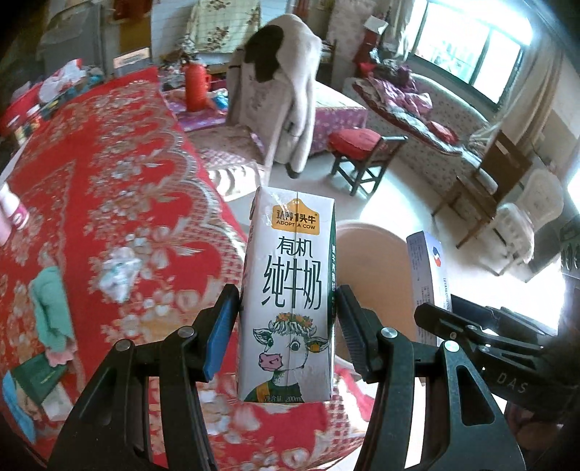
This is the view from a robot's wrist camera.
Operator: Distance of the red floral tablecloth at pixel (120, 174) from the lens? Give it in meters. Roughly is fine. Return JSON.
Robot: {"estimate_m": 0.31}
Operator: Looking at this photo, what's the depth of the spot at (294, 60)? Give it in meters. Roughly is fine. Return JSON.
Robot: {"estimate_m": 0.48}
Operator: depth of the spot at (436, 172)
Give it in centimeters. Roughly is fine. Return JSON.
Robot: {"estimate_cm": 166}
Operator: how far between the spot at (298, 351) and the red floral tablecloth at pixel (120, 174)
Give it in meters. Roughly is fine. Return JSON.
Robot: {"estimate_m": 0.41}
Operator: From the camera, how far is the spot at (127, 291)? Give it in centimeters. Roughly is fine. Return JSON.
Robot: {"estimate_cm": 20}
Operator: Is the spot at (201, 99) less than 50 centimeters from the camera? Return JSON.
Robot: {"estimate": false}
